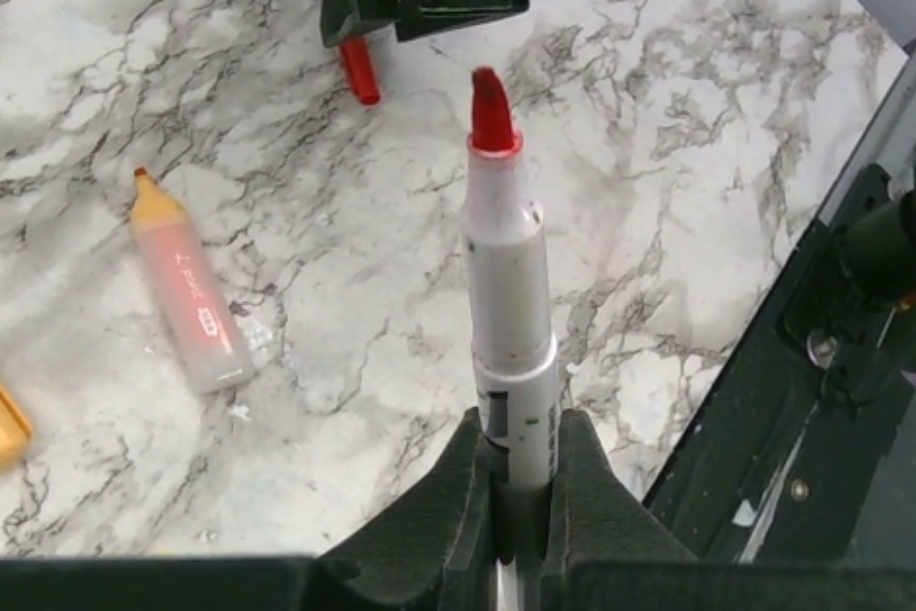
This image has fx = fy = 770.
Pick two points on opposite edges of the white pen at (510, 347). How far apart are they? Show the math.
True span ≈ 1.0 cm
Opposite edges: (473, 350), (556, 344)
Apparent span = sqrt((556 - 473)^2 + (350 - 344)^2) = 83 px
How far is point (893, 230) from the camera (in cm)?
48.9
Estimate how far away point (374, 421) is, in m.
0.35
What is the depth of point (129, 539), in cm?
28.8
